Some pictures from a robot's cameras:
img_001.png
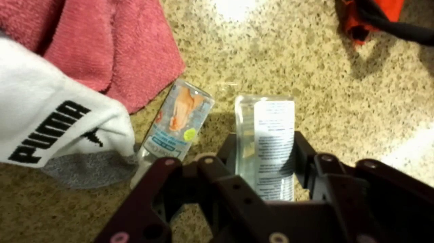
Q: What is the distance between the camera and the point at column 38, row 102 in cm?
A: 14
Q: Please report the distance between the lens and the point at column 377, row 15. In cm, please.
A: 19
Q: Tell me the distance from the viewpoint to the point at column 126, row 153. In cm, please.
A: 20
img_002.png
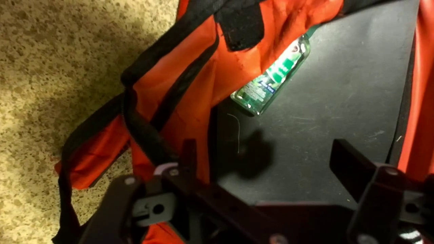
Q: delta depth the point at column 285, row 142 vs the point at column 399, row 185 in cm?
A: 17
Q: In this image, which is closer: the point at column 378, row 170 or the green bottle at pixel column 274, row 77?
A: point at column 378, row 170
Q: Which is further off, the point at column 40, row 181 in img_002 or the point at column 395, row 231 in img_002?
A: point at column 40, row 181 in img_002
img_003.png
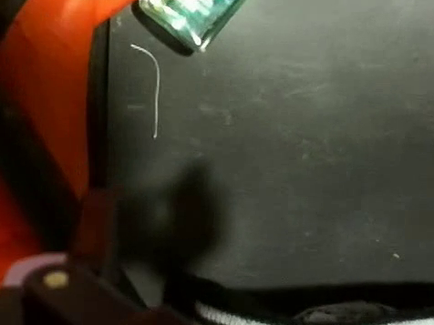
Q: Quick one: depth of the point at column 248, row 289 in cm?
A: 37
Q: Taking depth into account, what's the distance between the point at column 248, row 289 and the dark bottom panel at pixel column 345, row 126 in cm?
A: 10
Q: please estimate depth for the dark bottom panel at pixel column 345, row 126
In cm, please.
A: 35
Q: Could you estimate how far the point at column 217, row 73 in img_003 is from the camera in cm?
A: 33
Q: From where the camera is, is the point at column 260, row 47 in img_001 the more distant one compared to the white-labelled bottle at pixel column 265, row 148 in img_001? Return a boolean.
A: true
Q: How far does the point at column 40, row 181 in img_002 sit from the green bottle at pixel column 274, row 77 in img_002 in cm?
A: 27
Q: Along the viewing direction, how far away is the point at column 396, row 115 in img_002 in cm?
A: 28
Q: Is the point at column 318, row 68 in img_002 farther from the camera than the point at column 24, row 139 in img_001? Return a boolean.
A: true
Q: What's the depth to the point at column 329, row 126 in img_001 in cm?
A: 24
